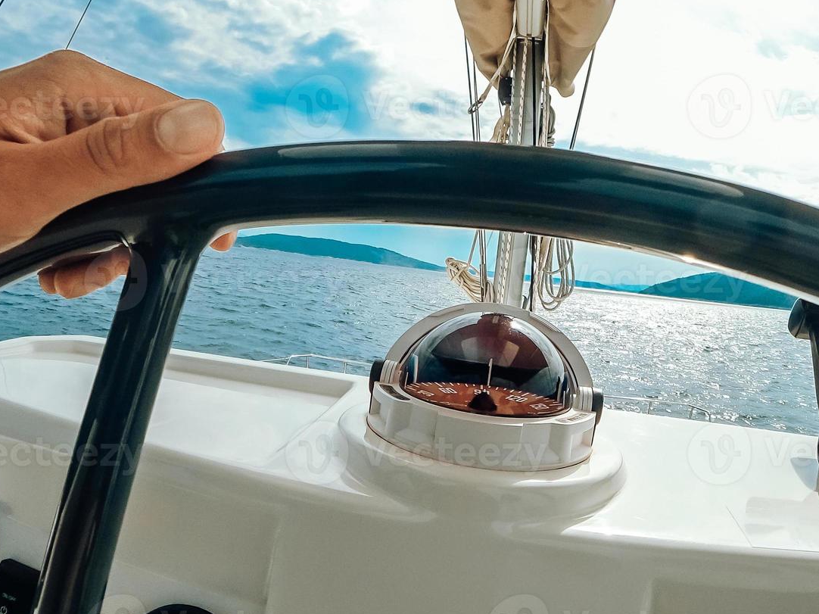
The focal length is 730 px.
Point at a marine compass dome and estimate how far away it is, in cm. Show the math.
Position in the image: (485, 391)
Endpoints: (375, 377), (599, 406)
Size in pixels = sqrt((599 - 375)^2 + (406 - 377)^2) = 226 px
Physical size: about 17.5 cm
Distance = focal length * physical size / size in pixels = 730 * 17.5 / 226 = 56.5 cm
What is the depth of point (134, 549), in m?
0.468
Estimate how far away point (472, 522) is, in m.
0.431
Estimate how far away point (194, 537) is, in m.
0.460
